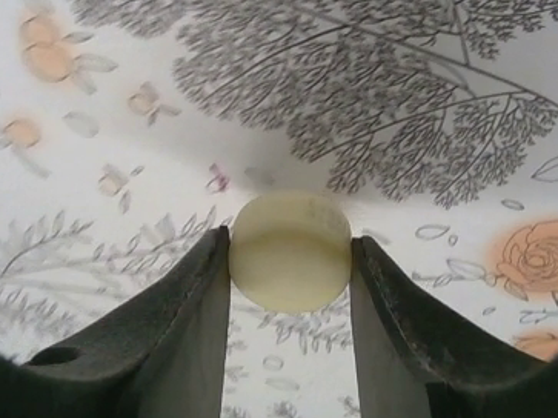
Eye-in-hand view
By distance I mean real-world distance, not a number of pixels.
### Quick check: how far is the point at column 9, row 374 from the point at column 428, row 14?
114 millimetres.

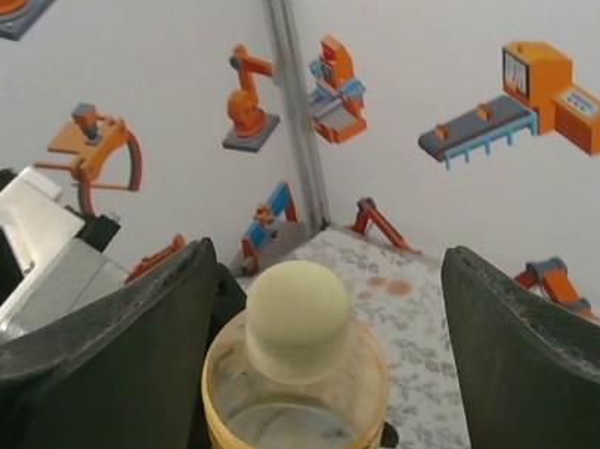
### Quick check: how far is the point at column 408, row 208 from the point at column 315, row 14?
356 millimetres.

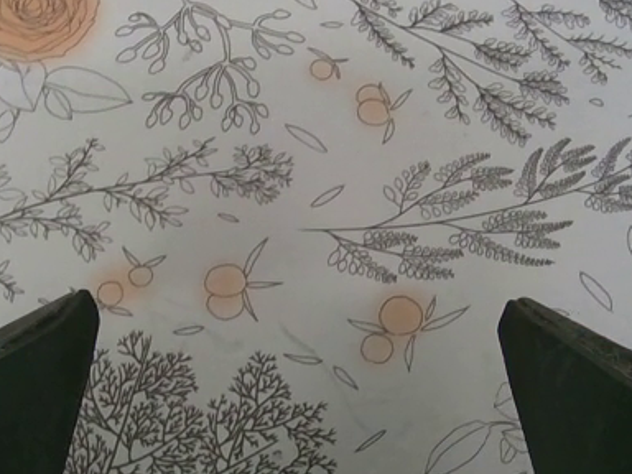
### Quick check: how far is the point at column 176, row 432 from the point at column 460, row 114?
119 millimetres.

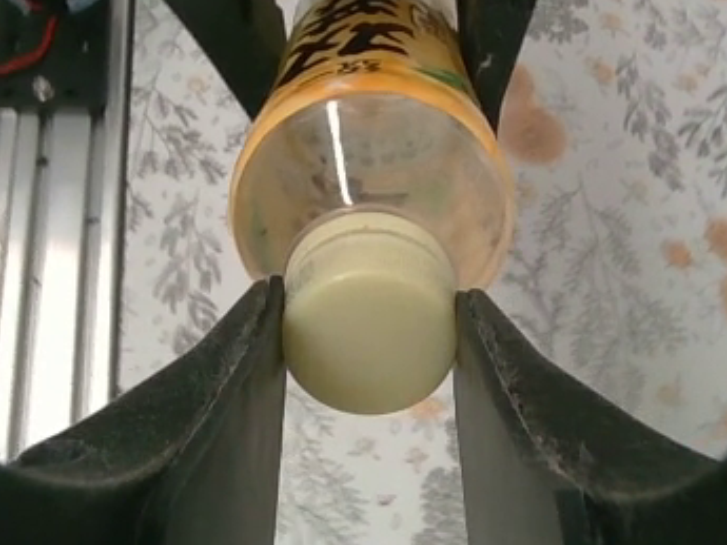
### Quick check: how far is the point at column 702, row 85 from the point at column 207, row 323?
376 millimetres.

